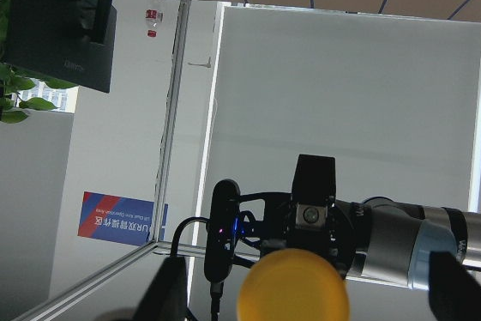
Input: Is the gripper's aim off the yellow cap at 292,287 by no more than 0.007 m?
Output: No
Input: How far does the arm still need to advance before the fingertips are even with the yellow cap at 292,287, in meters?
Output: Roughly 0.012 m
